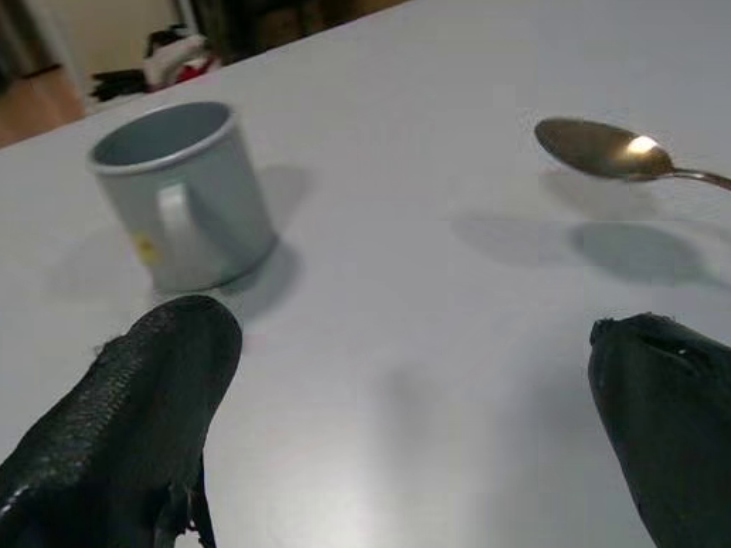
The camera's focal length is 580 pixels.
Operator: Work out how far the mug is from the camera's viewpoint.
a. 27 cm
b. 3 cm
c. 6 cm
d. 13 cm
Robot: a.
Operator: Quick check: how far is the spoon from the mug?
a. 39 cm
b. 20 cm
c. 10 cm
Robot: b.
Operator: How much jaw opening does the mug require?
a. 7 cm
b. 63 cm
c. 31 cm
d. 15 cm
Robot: a.
